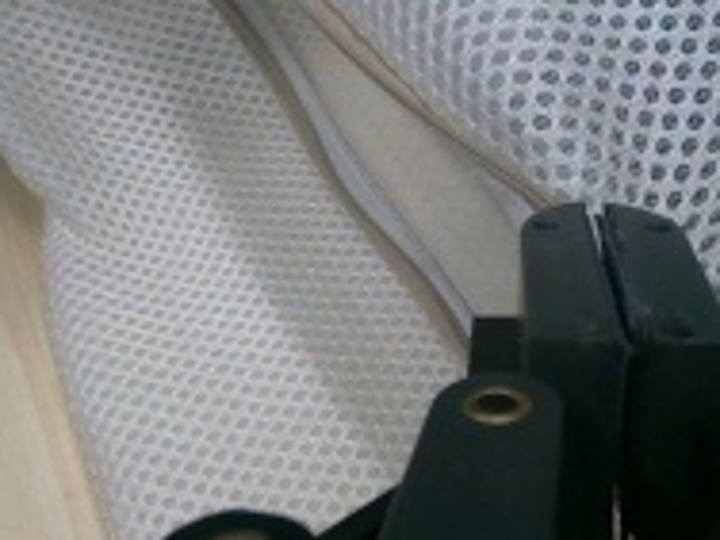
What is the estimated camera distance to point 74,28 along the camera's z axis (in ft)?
0.795

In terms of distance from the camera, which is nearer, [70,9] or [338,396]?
[338,396]

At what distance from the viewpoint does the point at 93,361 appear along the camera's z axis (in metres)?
0.207

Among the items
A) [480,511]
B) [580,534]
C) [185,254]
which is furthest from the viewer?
[185,254]

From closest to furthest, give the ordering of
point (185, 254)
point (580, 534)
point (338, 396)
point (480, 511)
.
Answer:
1. point (480, 511)
2. point (580, 534)
3. point (338, 396)
4. point (185, 254)

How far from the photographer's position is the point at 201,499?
0.182 metres

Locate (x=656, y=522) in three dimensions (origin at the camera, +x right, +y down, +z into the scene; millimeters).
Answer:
(29, 25, 78)

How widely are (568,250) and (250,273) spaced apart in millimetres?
124

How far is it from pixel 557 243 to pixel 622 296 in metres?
0.015

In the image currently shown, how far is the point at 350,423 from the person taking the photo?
0.594ft

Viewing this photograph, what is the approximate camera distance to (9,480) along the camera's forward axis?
0.206m

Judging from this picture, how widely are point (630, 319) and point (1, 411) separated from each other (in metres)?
0.175

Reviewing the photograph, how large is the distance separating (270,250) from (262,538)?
0.148 meters

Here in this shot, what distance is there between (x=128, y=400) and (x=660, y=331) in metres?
0.147

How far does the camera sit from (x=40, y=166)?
9.45 inches

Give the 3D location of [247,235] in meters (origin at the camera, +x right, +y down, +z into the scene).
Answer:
(-0.027, -0.009, 0.215)

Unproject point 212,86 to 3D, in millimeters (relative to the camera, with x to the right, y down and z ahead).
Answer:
(-39, -50, 236)

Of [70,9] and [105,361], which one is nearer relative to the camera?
[105,361]

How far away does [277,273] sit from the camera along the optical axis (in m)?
0.206

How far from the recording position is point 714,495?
0.239 feet

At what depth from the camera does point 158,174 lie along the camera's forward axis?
23.3 centimetres

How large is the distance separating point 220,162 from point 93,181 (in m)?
0.034

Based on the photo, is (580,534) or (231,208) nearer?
(580,534)
